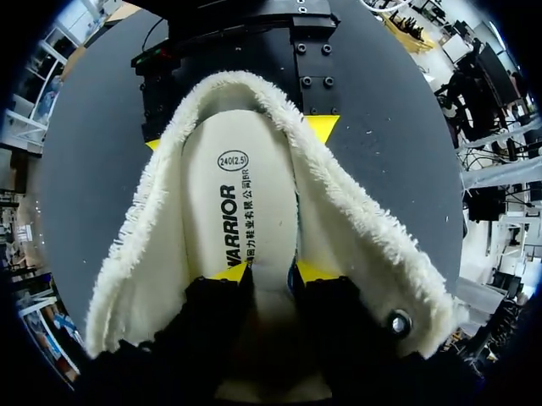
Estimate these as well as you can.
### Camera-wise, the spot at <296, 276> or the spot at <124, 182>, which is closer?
The spot at <296, 276>.

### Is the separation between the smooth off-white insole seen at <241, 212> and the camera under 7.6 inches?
Yes.

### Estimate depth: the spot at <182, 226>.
3.5 inches.

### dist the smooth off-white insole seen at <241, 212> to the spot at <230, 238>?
0.6 inches.

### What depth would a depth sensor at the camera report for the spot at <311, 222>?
3.6 inches.

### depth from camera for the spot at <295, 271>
3.7 inches.

